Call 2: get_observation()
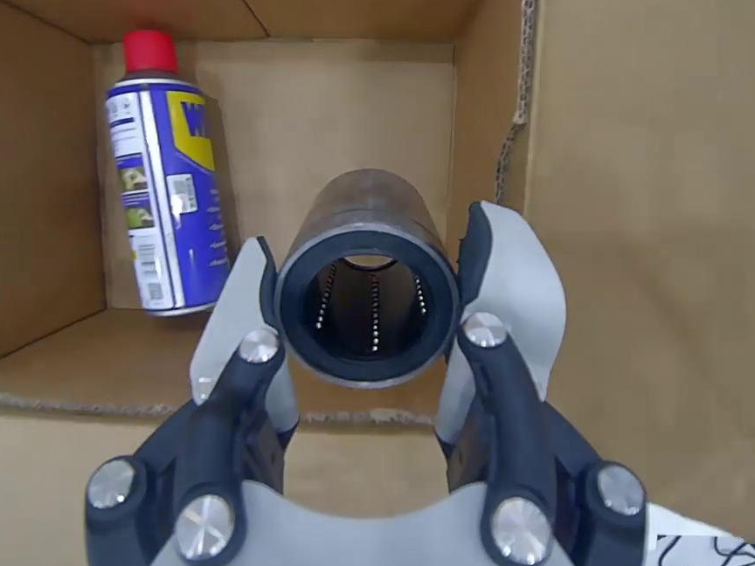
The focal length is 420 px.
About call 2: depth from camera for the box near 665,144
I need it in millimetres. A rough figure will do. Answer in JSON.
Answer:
{"estimate_mm": 139}
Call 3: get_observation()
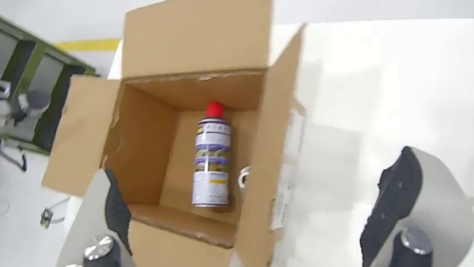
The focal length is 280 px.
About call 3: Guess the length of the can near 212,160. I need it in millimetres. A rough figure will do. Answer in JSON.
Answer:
{"estimate_mm": 197}
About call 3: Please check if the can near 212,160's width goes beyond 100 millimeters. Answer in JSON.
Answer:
{"estimate": false}
